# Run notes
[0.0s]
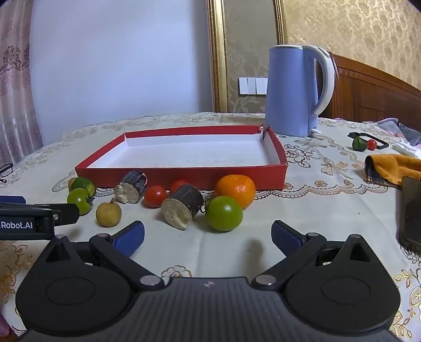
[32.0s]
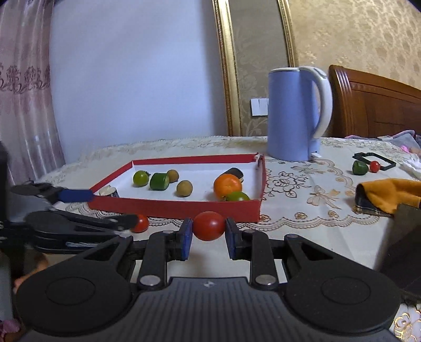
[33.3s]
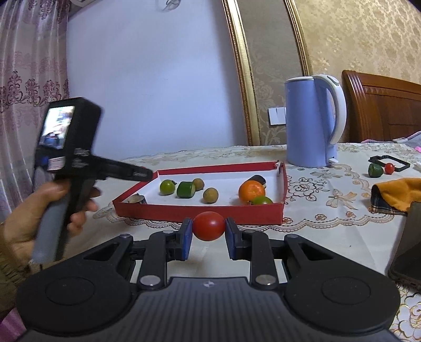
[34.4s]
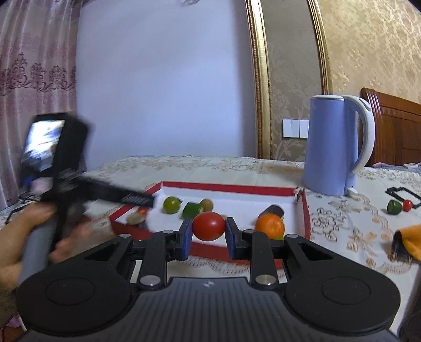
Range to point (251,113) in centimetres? 100.4 cm.
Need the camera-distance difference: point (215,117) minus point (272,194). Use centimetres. Roughly 66.3 cm farther from the camera.
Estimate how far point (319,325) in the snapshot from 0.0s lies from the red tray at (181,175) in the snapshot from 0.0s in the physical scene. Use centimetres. Roughly 21.9 cm in a straight line.
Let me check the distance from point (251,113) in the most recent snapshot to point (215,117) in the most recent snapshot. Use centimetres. Estimated: 19.6 cm.
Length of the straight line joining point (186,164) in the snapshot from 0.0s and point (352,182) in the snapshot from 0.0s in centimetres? About 26.9 cm.
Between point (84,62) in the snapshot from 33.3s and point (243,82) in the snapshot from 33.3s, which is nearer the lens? Point (243,82) in the snapshot from 33.3s is the nearer one.
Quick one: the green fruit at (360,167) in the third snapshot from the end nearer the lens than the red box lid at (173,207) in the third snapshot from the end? No.
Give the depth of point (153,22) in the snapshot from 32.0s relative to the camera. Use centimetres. Around 86.9 cm.
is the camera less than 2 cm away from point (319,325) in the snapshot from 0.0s No.
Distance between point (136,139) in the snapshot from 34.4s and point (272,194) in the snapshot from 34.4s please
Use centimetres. 101.2 cm or so.
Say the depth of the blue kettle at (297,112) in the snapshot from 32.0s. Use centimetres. That's 41.2 cm.
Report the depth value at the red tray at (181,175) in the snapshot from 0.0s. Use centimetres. Somewhere near 24.0 cm.
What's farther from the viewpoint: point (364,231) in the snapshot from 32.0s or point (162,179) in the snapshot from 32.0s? Point (162,179) in the snapshot from 32.0s is farther.
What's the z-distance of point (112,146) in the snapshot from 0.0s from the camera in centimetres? 37.2 cm or so.
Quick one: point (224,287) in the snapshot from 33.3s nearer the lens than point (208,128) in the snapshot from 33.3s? Yes.
